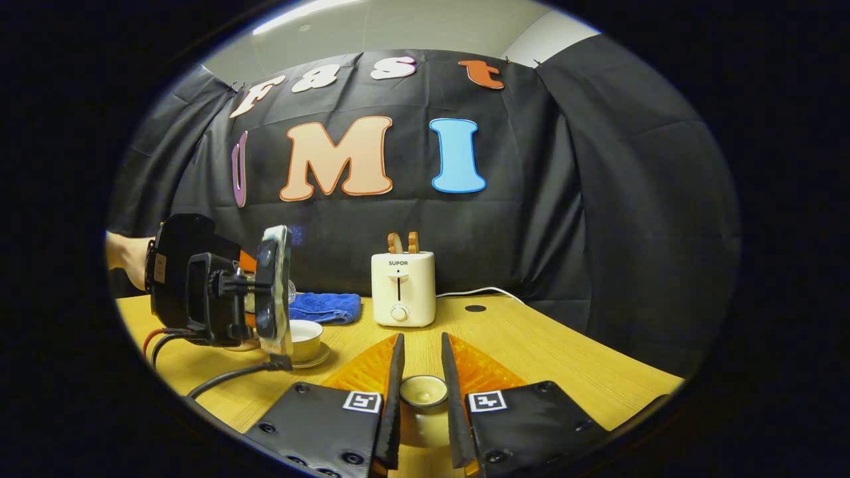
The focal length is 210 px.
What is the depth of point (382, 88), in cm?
57.9
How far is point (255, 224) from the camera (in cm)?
57.3
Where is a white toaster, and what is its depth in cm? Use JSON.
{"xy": [402, 271], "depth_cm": 38.9}
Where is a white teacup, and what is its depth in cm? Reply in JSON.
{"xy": [305, 330], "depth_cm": 24.4}
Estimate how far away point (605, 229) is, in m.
0.468
